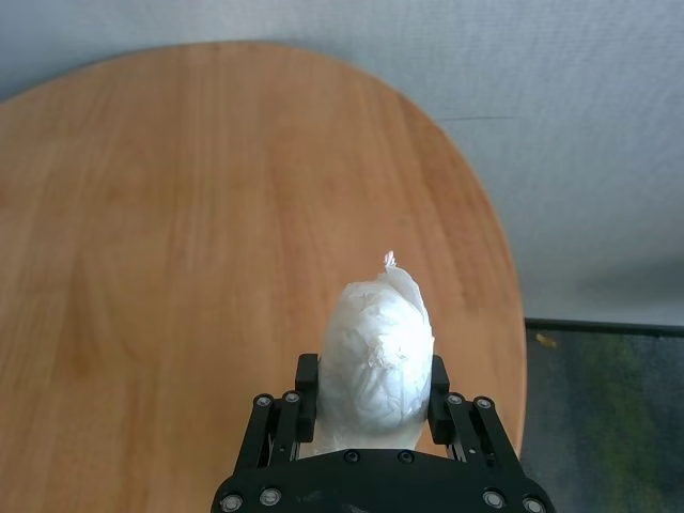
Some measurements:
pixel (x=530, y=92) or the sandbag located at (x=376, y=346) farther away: Pixel (x=530, y=92)
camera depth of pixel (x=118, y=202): 344 mm
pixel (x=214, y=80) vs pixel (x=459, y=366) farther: Pixel (x=214, y=80)
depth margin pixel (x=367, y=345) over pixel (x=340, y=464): 22 mm
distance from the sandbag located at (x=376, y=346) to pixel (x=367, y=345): 3 mm
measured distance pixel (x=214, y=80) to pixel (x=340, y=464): 392 mm
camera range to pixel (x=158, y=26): 430 mm
